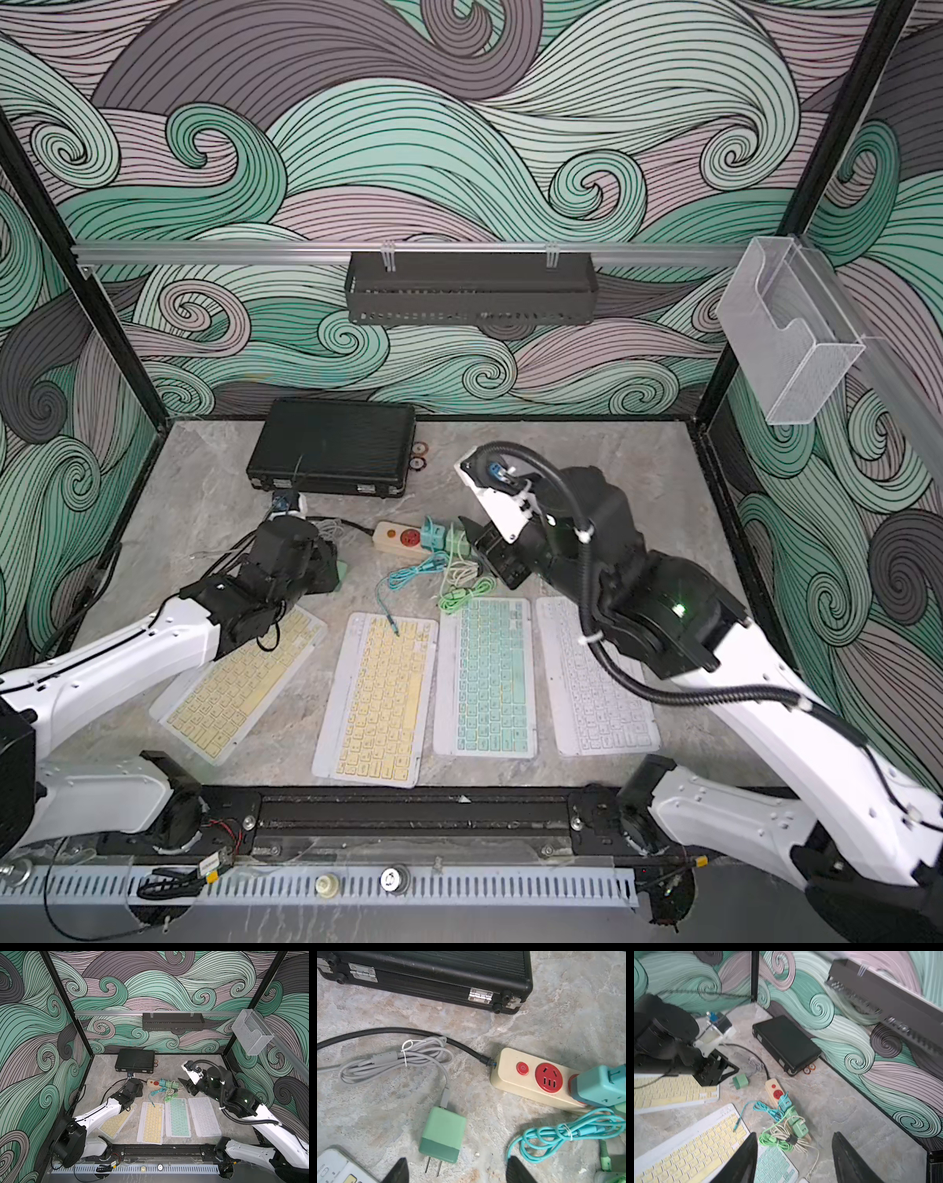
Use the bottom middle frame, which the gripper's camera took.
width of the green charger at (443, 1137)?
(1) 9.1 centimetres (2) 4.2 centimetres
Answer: (2) 4.2 centimetres
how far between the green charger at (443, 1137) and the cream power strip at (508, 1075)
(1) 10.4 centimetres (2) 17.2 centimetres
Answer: (1) 10.4 centimetres
